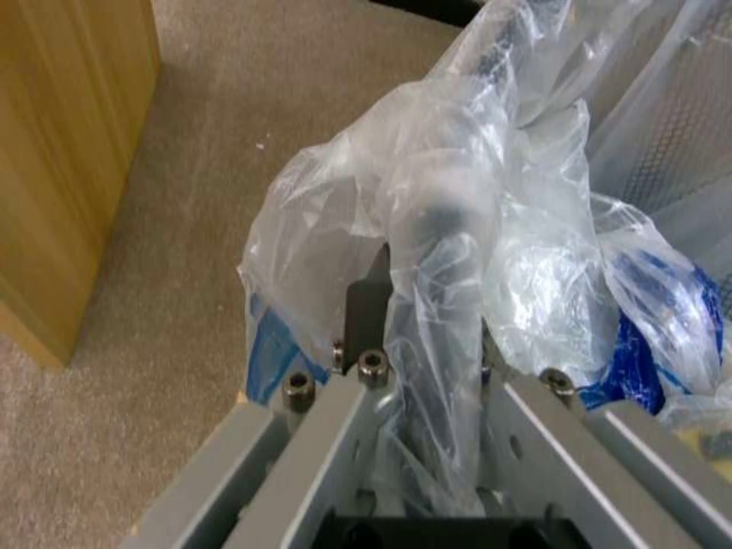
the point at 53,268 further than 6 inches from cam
yes

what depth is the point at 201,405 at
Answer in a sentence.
In this image, the depth of the point at 201,405 is roughly 16.4 inches.

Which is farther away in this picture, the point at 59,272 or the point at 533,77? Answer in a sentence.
Of the pair the point at 59,272 and the point at 533,77, the one farther out is the point at 59,272.

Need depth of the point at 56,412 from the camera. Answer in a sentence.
The point at 56,412 is at a depth of 15.1 inches.

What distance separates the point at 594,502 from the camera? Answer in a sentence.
The point at 594,502 is at a depth of 2.5 inches.

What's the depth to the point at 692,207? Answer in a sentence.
The camera depth at the point at 692,207 is 7.0 inches.

